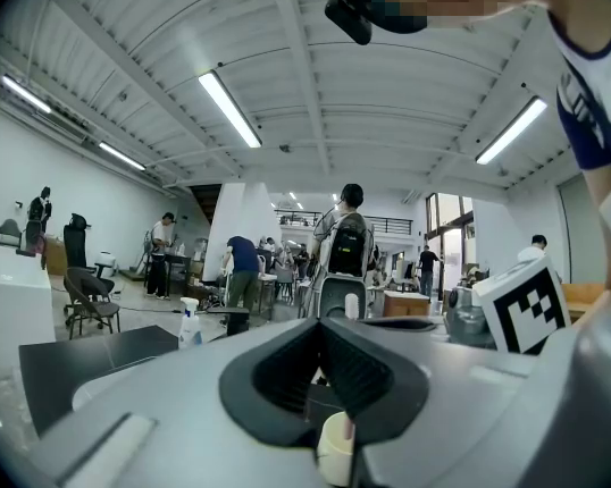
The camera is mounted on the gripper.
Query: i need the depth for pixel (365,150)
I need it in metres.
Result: About 2.39 meters
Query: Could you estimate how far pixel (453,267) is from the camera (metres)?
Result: About 4.06 meters
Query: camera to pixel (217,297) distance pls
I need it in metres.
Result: About 3.09 meters
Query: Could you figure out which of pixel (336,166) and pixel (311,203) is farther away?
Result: Pixel (311,203)
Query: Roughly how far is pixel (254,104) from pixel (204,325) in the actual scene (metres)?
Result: About 3.16 meters
